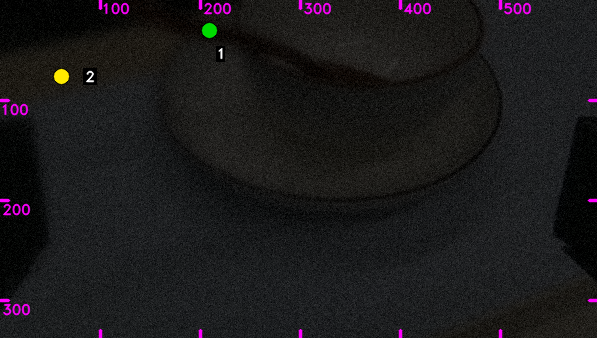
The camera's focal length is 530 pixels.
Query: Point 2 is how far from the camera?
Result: ~14.7 in
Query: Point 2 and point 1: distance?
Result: ~8.6 in
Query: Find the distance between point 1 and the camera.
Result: ~8.2 in
